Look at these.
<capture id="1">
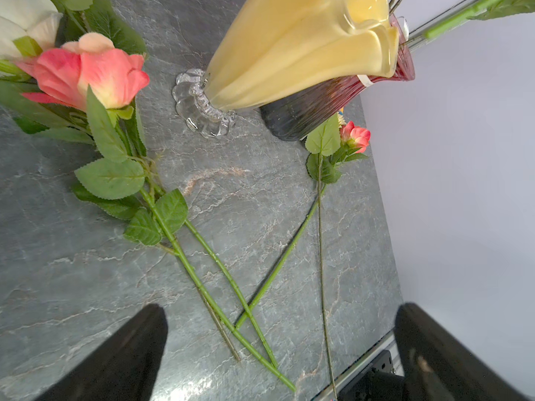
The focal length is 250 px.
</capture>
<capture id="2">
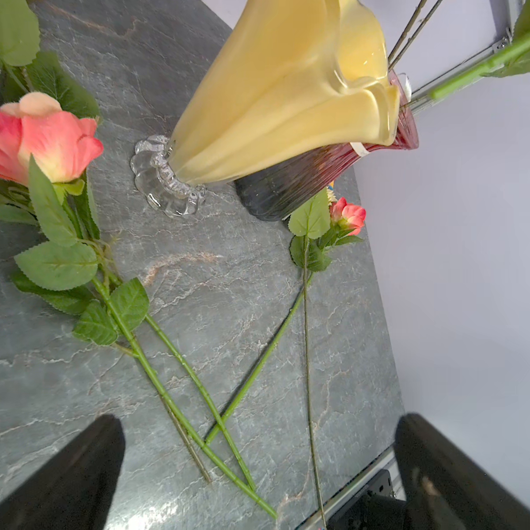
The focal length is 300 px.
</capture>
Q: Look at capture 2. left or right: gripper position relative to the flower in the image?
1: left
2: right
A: 2: right
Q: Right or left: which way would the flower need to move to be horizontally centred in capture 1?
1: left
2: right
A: 2: right
